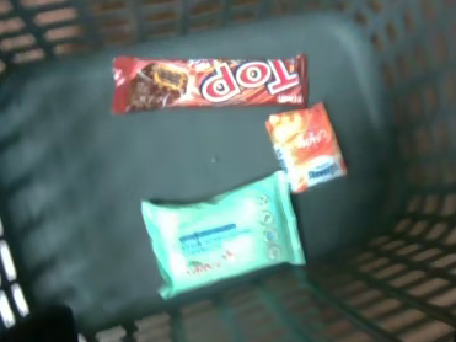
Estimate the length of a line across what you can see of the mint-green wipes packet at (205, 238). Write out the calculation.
Physical span ≈ 12.6 cm
Endpoints: (154, 250), (296, 218)
Apparent span = √((296 - 154)² + (250 - 218)²) = 146 px
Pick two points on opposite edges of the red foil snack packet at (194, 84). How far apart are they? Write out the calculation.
Physical span ≈ 17.5 cm
Endpoints: (114, 85), (306, 84)
Apparent span = √((306 - 114)² + (85 - 84)²) = 192 px
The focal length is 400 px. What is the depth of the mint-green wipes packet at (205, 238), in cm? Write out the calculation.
Depth = focal length × physical span / apparent span = 400 × 12.6 / 146 = 34.5 cm
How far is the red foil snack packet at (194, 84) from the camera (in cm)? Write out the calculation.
Depth = focal length × physical span / apparent span = 400 × 17.5 / 192 = 36.5 cm
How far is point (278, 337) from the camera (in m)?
0.248
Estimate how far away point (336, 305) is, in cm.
26.9
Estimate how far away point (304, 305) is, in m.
0.282
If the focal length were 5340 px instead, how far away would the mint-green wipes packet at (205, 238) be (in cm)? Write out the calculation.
Depth = focal length × physical span / apparent span = 5340 × 12.6 / 146 = 460.8 cm
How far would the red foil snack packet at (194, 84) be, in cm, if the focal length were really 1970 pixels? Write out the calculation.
Depth = focal length × physical span / apparent span = 1970 × 17.5 / 192 = 179.6 cm
